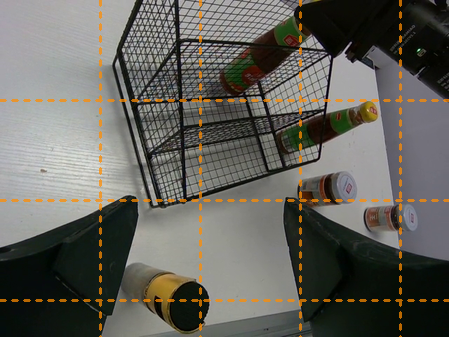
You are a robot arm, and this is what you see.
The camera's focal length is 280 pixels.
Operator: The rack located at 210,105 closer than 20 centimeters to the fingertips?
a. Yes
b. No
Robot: b.
